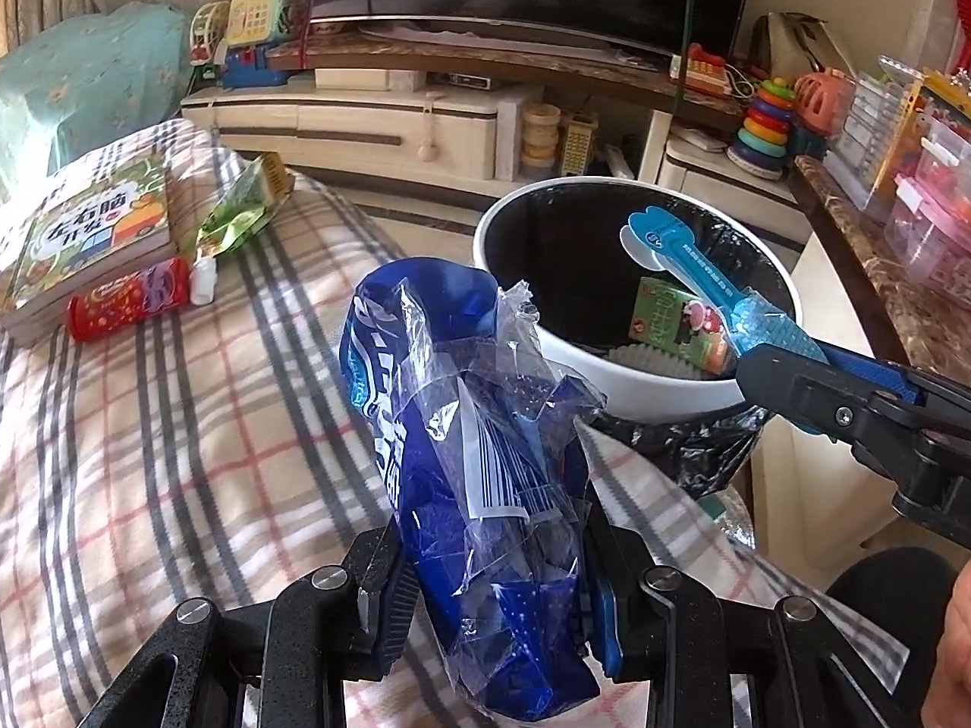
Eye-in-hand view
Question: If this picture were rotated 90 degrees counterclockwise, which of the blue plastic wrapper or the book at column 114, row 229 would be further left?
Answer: the book

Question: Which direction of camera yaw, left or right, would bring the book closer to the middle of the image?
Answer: left

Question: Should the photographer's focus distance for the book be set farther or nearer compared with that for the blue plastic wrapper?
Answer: farther

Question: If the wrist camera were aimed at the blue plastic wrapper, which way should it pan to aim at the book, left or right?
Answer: left

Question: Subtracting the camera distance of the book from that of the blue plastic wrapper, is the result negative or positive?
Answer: negative

